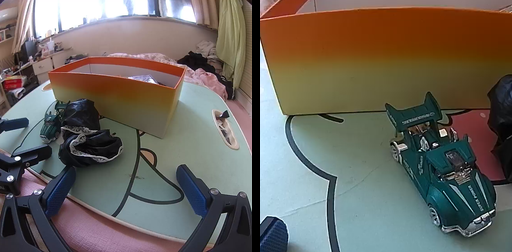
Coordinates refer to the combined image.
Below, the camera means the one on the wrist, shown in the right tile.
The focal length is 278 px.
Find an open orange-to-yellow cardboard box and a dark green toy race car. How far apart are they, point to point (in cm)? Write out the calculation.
Open orange-to-yellow cardboard box: at (441, 60), depth ≈ 14.7 cm
Dark green toy race car: at (443, 170), depth ≈ 11.1 cm
Offset in the image plane ≈ 5.6 cm
Depth offset = 14.7 − 11.1 = 3.6 cm
Straight-line distance = √(offset in the image plane² + depth offset²) = √(5.6² + 3.6²) = 6.7 cm
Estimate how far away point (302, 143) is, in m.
0.158
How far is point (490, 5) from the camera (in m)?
0.230
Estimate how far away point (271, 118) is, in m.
0.175
